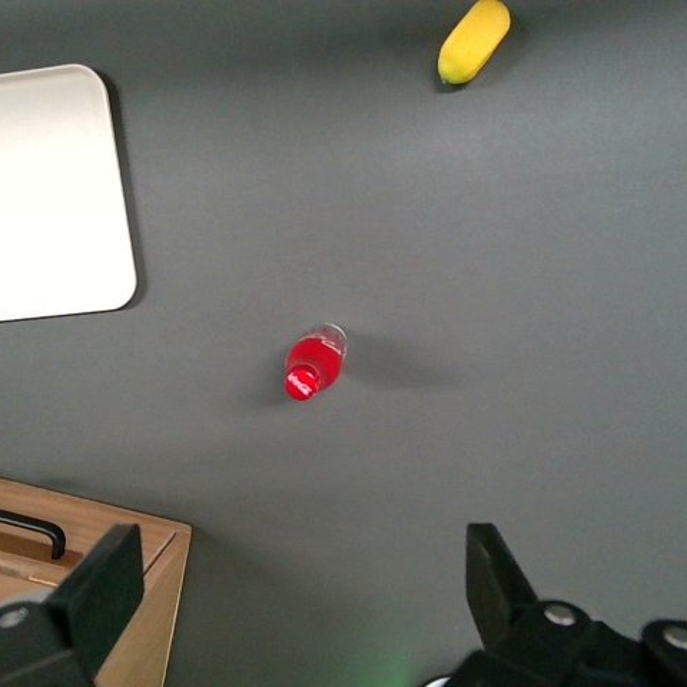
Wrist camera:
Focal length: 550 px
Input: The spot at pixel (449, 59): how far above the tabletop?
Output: 3.2 centimetres
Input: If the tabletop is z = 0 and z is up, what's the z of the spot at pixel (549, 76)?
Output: 0.0 centimetres
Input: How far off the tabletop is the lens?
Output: 61.7 centimetres
